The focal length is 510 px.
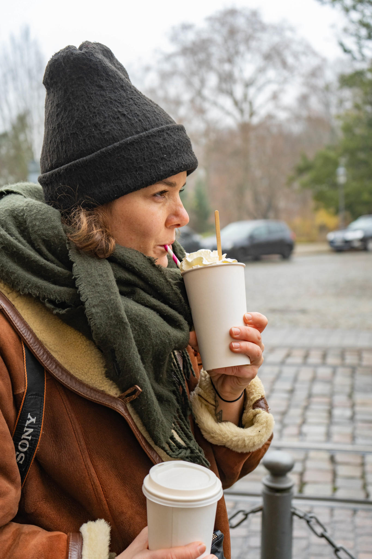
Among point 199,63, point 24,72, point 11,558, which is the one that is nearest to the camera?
point 11,558

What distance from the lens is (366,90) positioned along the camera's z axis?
1145cm

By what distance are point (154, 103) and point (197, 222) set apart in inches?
1261

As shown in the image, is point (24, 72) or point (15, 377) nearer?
point (15, 377)

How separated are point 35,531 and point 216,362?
1.85 feet

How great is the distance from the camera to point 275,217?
32.4 meters

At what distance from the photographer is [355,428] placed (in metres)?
4.38

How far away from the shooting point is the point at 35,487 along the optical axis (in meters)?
1.13

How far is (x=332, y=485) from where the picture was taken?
3557mm

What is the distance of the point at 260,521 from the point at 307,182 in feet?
87.9

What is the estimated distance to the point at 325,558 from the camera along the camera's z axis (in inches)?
116

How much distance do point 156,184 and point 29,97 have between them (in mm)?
14566

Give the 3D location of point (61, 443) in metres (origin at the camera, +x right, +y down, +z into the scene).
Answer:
(-0.28, 0.37, 1.15)

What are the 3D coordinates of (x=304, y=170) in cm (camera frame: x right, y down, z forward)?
(671, -618, 2902)

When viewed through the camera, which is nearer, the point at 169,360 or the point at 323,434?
the point at 169,360

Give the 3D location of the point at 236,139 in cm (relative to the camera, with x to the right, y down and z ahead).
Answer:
(280, -774, 2834)

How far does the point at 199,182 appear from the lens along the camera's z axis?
34.5m

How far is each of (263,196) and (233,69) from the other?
795cm

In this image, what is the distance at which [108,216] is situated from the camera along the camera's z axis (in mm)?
1320

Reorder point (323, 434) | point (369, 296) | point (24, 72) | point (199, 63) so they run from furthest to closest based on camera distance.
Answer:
point (199, 63) → point (24, 72) → point (369, 296) → point (323, 434)

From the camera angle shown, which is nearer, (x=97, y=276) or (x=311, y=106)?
(x=97, y=276)

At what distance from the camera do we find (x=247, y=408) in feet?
4.96

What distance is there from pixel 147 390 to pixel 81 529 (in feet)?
1.09
